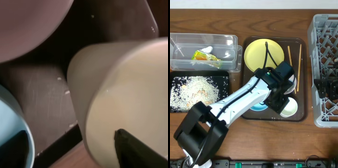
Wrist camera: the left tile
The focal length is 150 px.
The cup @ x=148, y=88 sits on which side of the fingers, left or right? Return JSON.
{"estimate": "right"}
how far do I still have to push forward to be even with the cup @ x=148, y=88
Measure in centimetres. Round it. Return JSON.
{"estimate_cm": 3}
